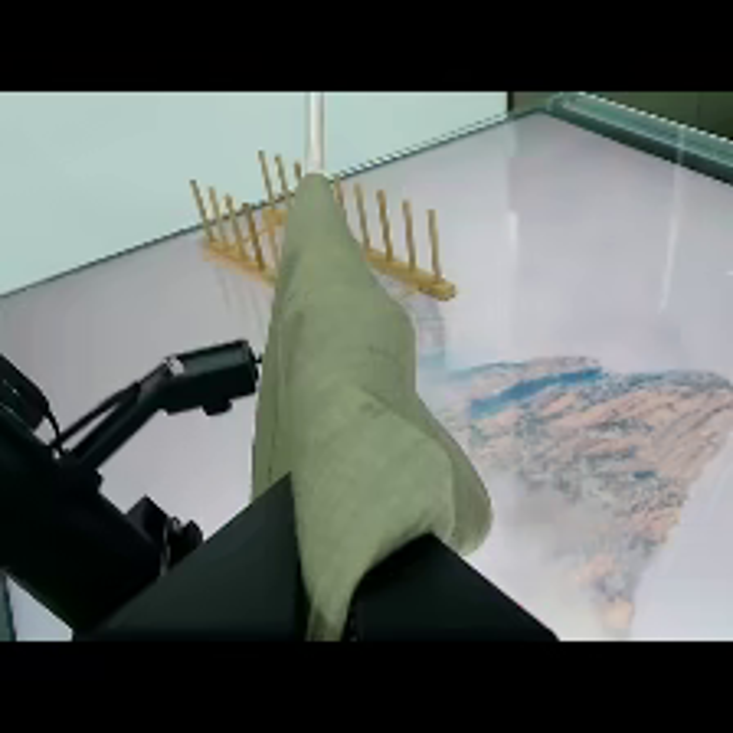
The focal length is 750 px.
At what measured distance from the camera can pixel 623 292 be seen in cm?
76.7

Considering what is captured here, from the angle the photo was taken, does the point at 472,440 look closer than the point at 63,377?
Yes

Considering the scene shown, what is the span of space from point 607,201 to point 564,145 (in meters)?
0.190

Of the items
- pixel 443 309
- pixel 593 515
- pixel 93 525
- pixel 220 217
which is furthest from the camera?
pixel 220 217

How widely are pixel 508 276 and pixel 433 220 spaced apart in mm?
103

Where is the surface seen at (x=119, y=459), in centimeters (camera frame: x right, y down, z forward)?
(-18.4, 5.1, 69.7)

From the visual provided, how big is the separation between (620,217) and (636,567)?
0.520 m

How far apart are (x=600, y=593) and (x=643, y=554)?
0.046 metres

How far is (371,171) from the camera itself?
3.660 ft

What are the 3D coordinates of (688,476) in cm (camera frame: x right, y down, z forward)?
(27.9, 5.3, 56.6)

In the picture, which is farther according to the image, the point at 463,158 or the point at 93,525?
the point at 463,158

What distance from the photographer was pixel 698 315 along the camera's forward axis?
71.6 cm

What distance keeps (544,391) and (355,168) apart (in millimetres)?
589

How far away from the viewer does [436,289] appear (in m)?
0.830

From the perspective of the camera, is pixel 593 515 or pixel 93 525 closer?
pixel 93 525

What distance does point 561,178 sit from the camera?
39.17 inches

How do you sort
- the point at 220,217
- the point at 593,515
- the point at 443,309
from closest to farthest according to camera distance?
the point at 593,515 < the point at 443,309 < the point at 220,217

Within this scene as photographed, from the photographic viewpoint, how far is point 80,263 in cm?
102.7

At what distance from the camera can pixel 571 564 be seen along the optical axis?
524 millimetres

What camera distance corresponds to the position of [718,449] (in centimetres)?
58.1

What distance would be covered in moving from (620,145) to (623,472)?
2.104ft

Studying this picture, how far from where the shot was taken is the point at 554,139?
109.4 centimetres

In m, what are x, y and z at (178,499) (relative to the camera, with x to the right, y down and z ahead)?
(-0.119, 0.080, 0.642)
